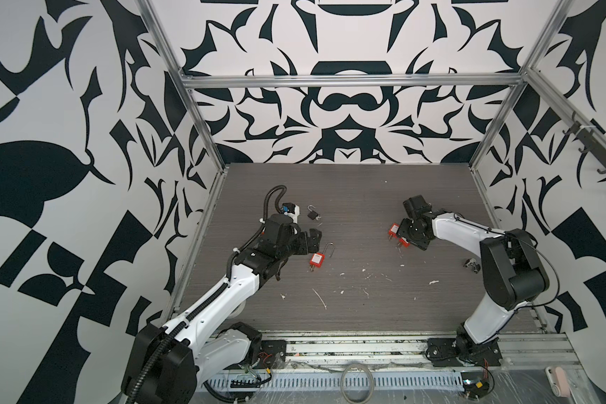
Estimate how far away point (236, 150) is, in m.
1.235
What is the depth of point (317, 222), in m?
1.046
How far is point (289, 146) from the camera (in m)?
1.216
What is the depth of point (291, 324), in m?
0.811
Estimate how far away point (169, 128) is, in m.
0.923
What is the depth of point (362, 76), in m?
0.960
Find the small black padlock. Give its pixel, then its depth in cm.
(312, 214), 106.6 cm
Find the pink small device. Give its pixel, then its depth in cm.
(557, 377), 68.9 cm
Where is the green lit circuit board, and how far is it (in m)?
(475, 384), 0.718 m
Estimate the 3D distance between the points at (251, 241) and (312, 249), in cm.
18.5
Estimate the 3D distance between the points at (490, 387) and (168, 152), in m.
1.194
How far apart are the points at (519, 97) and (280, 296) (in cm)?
111.2
